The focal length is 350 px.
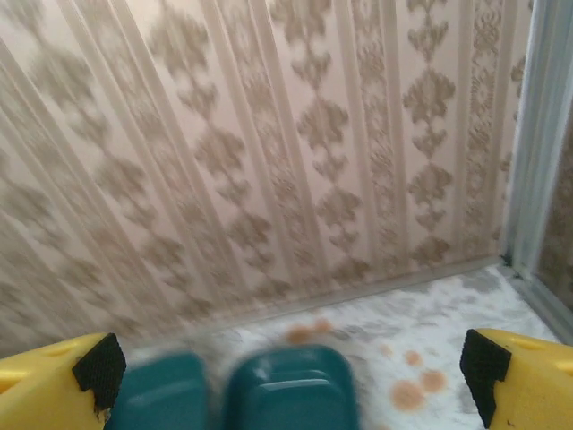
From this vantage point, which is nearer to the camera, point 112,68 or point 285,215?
point 112,68

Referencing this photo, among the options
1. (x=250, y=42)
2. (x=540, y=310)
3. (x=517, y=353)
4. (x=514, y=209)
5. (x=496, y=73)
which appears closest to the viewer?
(x=517, y=353)

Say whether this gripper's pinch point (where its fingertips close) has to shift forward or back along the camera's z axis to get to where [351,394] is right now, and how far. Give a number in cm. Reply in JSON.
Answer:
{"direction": "forward", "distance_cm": 32.2}

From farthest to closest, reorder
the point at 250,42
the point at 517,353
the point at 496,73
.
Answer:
the point at 496,73
the point at 250,42
the point at 517,353

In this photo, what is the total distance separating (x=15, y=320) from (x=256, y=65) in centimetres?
59.4

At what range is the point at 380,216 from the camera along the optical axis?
1.801 feet

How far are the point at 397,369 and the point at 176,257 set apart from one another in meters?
0.365

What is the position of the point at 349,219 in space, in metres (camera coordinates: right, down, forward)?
(0.094, 0.008, 0.546)

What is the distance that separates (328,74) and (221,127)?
148mm

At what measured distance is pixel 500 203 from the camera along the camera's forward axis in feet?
1.835

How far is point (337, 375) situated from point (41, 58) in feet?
1.697

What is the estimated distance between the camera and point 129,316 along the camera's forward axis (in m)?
0.618

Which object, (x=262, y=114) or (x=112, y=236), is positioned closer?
(x=262, y=114)

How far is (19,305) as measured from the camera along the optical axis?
581 millimetres

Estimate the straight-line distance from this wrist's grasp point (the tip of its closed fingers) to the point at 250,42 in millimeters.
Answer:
383

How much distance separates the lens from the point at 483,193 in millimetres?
545

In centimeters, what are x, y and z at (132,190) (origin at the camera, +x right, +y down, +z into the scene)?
(-21.8, -3.4, 48.3)

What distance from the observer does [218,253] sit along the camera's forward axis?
0.559m

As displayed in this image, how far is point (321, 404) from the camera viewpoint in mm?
456

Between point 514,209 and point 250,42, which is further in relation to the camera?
point 514,209

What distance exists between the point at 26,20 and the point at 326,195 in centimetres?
40.5

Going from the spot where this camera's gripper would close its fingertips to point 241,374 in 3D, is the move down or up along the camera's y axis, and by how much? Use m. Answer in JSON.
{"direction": "down", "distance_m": 0.175}

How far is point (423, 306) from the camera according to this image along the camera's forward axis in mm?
543

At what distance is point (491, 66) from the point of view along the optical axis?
0.435 m

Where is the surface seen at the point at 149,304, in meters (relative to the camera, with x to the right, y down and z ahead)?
(-0.244, 0.155, 0.605)

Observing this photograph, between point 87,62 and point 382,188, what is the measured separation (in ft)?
1.350

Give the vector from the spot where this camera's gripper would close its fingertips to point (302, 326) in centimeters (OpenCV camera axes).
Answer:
(2.0, 14.6, 47.4)
